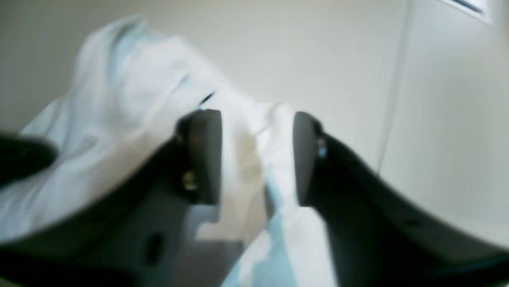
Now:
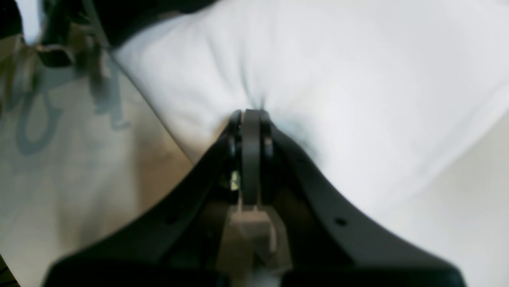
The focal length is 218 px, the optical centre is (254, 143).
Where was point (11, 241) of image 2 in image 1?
out of view
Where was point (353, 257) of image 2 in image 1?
on the gripper
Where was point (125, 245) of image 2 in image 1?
on the gripper
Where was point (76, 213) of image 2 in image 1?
out of view
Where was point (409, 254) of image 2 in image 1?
on the gripper
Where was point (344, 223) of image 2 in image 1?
on the gripper
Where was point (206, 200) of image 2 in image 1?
on the gripper
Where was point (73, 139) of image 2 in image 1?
out of view
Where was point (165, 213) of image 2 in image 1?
on the gripper
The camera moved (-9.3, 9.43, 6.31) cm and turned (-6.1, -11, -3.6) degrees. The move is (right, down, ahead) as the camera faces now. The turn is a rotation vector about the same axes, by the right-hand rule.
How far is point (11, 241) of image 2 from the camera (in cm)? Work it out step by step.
Match in image 1: out of view, so can't triangulate
Depth by eye ≈ 15.2 cm
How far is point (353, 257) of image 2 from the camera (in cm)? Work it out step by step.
Match in image 1: it moves with the camera, so can't triangulate
Depth by eye ≈ 4.6 cm
